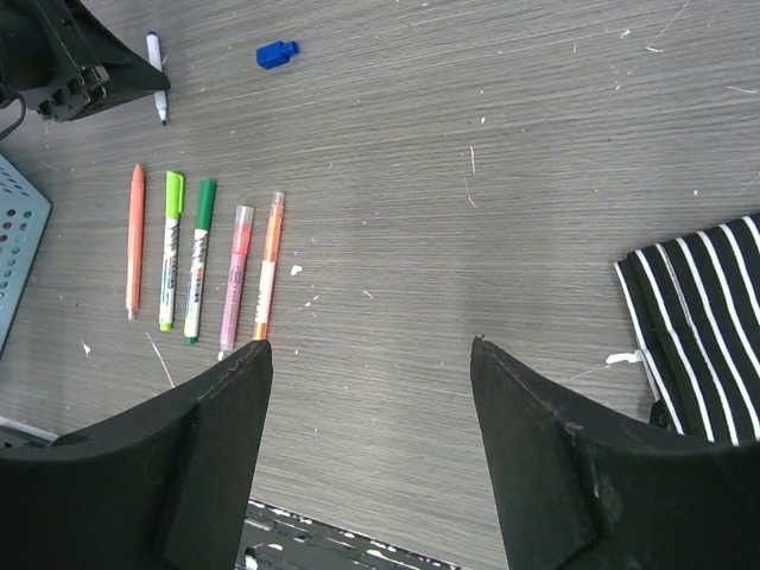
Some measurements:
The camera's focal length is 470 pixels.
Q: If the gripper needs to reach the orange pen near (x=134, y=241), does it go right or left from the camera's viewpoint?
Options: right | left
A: left
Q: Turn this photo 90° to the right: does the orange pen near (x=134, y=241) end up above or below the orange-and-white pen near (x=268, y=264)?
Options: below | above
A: above
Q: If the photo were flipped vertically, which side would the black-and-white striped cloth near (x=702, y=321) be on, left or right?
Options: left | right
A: right
